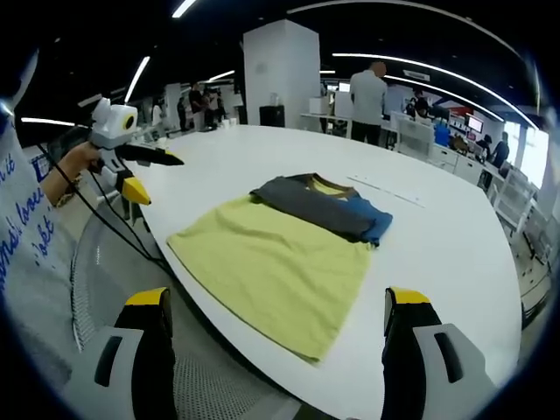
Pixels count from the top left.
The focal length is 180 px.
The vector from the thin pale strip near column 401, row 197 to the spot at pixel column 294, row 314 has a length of 48.1 cm.
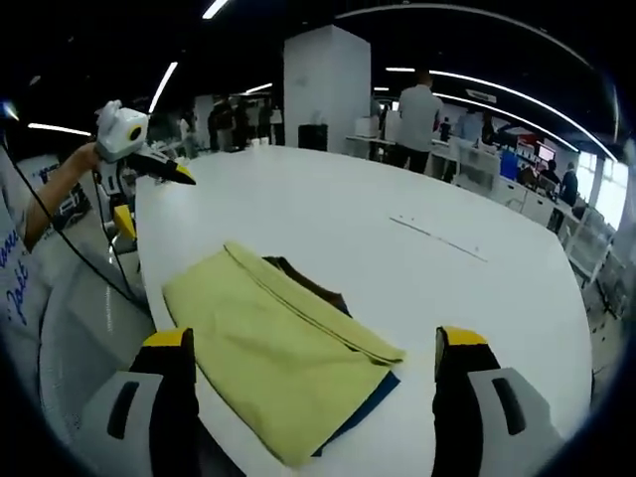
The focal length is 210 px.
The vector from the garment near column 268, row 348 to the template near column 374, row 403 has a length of 14.2 cm.
